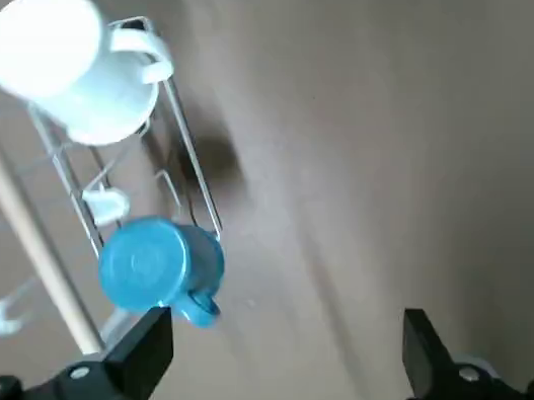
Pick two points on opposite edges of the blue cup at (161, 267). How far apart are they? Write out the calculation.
Physical size ≈ 9.3 cm
Opposite edges: (101, 253), (221, 281)
Size in the image = √((221 − 101)² + (281 − 253)²) = 123 px
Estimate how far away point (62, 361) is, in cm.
46.9
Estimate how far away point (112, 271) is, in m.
0.266
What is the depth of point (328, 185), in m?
0.420
